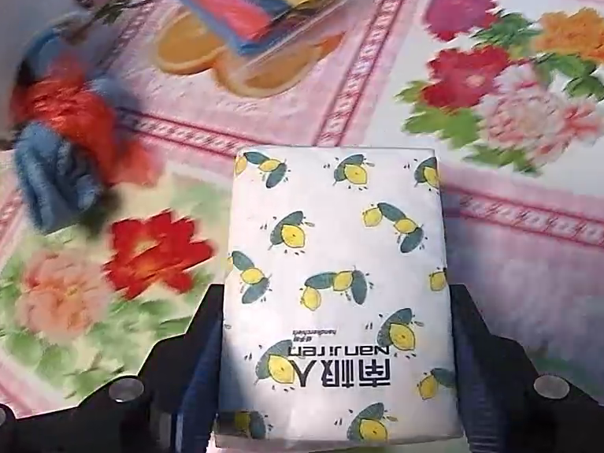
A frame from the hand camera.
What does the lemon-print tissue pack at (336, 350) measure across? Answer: 5.1 cm
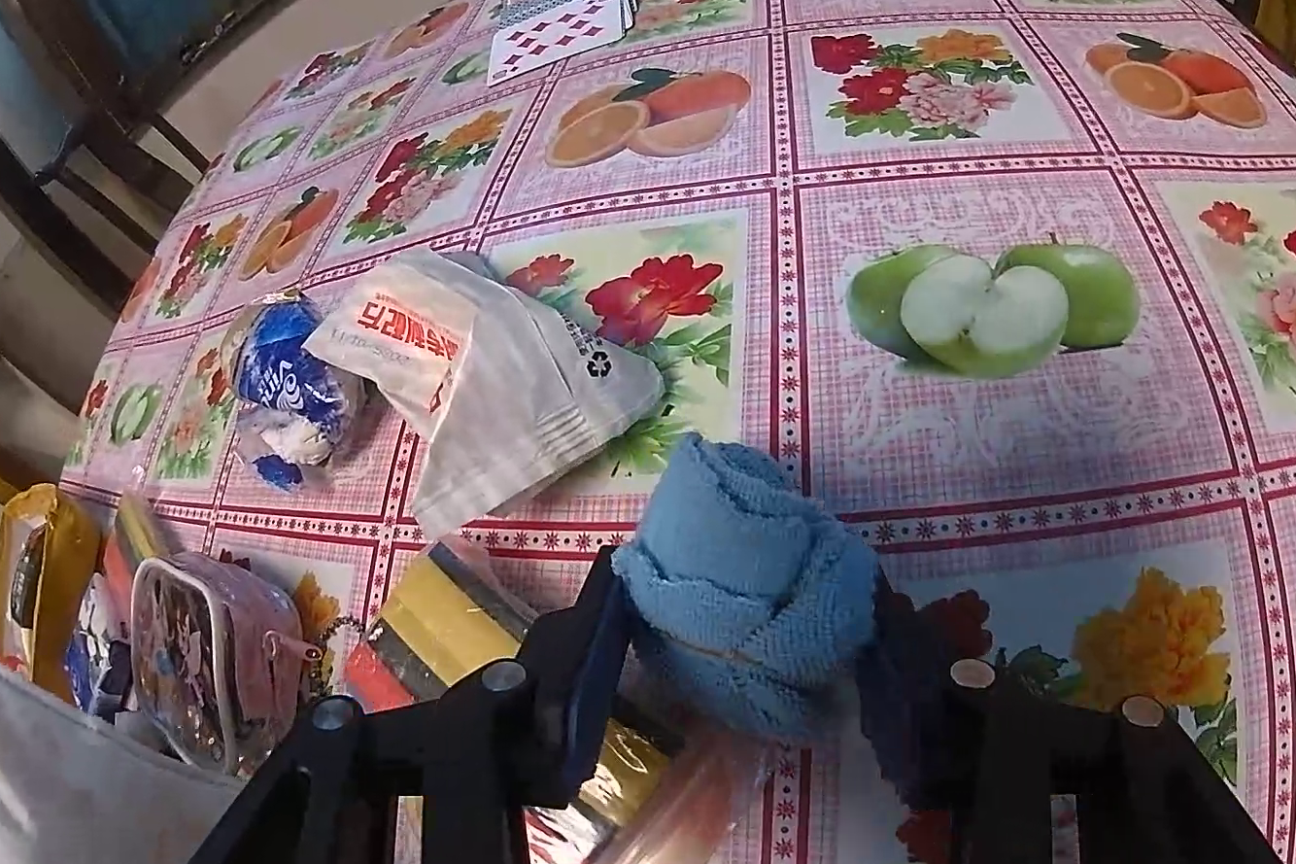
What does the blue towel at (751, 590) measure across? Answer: 4.2 cm
